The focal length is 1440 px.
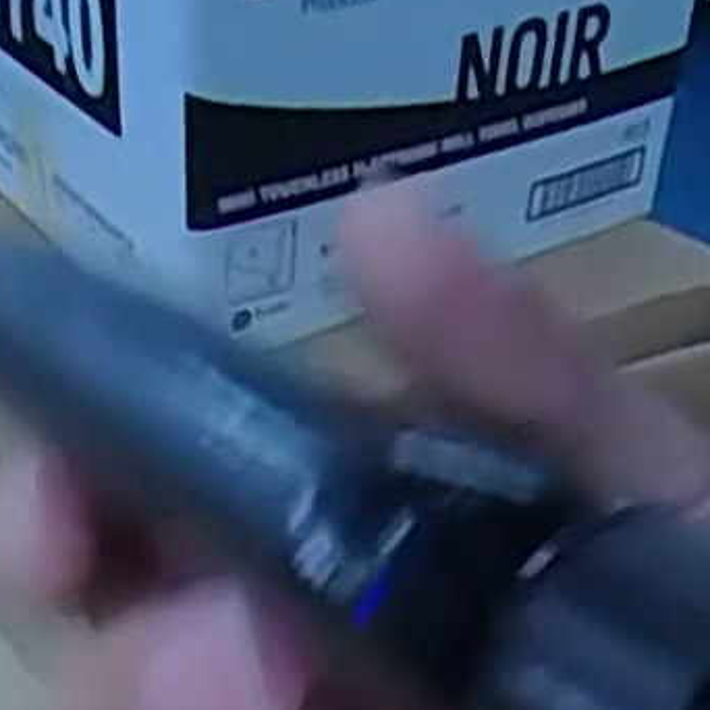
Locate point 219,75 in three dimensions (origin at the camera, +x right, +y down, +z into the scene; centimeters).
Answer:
(-6.9, -14.1, 77.0)

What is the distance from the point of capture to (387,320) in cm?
87.4

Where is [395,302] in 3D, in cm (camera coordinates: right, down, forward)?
(2.5, -3.1, 87.2)

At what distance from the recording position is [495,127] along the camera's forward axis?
85.4cm

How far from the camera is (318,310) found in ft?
2.76

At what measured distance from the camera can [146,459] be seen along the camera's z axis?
0.86 meters

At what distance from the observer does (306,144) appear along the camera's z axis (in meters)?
0.77

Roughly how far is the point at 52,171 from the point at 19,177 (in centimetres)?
5.7

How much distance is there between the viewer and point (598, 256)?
0.97 m

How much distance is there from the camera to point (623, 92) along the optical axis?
91.7 centimetres

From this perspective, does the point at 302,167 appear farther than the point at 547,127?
No

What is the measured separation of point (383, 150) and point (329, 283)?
8.1 centimetres

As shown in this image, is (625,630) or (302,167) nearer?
(625,630)

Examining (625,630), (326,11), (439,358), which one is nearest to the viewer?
(625,630)

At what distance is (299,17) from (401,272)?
180 mm

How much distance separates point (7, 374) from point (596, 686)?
73.5cm

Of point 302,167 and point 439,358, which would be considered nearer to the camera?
point 302,167

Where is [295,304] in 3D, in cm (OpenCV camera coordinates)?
(-3.3, -2.8, 83.0)

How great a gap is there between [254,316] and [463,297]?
0.16 meters

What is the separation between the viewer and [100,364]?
81.7cm

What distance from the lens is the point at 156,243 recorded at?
770 millimetres

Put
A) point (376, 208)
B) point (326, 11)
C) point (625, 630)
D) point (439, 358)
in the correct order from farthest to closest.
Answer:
point (439, 358)
point (376, 208)
point (326, 11)
point (625, 630)

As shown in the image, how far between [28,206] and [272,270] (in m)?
0.19
